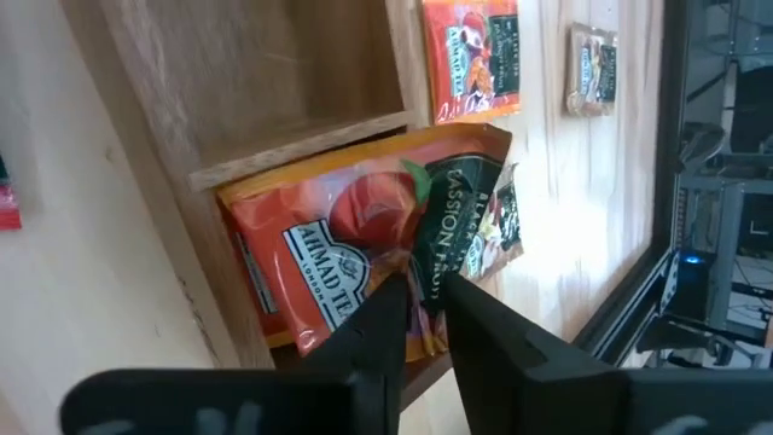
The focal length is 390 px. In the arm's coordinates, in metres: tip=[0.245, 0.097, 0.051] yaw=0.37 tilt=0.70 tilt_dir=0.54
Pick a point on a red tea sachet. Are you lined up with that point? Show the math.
Red tea sachet: pixel (326, 253)
Spot straight below the gripper: (425, 285)
Gap right in the picture: about -0.025 m
Gap up in the picture: about 0.013 m
Picture right, in the arm's axes = (cos(yaw), sin(yaw)) = (cos(0.37), sin(0.37)) = (0.932, 0.362)
Picture up, in the arm's axes = (-sin(yaw), cos(yaw)) = (-0.362, 0.932)
Move = gap right * picture right + gap up * picture up = -0.025 * (0.932, 0.362) + 0.013 * (-0.362, 0.932) = (-0.028, 0.003) m
Goal = tip + move = (0.245, 0.097) + (-0.028, 0.003) = (0.217, 0.100) m
Length of the move = sqrt((-0.028)^2 + 0.003^2) = 0.028 m
Lined up (within 0.02 m)? 0.028 >= 0.02, so no
